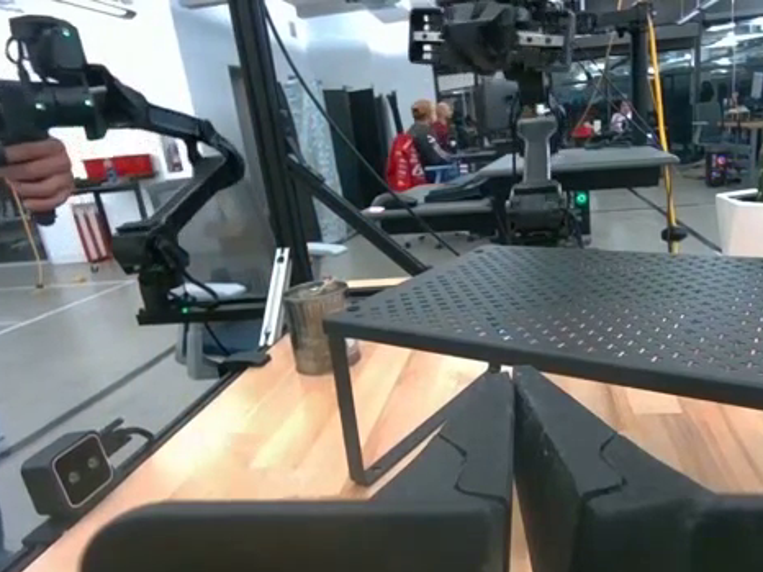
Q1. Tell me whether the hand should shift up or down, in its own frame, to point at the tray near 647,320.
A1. Down.

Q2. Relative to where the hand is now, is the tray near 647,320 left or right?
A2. Right.

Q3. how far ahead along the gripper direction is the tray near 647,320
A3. 18.5 centimeters.

